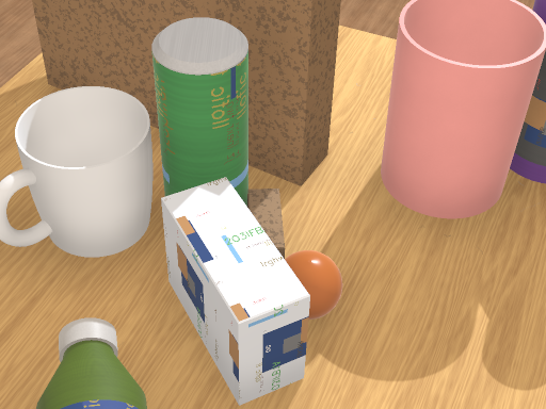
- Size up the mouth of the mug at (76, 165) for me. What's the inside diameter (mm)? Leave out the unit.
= 75
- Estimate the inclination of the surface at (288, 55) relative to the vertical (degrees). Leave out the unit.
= 0
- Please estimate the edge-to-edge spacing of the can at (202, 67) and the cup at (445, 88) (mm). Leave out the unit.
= 94
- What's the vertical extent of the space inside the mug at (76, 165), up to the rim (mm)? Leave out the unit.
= 76
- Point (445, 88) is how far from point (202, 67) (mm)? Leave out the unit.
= 143
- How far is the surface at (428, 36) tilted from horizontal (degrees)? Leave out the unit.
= 89
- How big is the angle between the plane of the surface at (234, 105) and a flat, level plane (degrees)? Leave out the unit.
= 90
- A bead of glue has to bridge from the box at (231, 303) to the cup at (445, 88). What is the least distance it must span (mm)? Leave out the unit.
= 123
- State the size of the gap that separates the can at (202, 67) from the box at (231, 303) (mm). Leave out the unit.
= 17
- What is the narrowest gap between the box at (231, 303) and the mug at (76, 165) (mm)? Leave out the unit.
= 33
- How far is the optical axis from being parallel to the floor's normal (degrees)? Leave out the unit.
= 46
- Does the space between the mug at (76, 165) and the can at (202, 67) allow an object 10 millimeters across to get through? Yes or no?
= No
